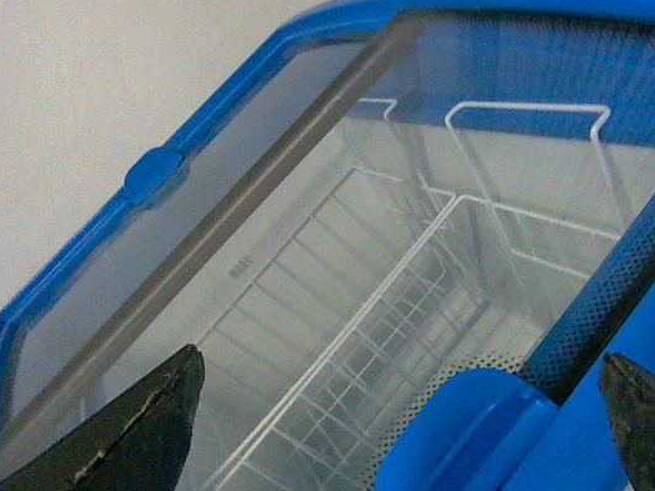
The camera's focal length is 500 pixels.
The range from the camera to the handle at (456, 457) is 163 mm.
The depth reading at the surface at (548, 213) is 393 mm.
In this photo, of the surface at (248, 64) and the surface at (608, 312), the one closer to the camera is the surface at (608, 312).
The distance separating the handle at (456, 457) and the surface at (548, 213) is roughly 284 mm.
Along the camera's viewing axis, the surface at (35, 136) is 595 mm out.
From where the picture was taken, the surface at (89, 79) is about 604 mm away.
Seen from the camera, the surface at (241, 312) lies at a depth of 678 mm.
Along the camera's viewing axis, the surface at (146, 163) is 596 mm out.
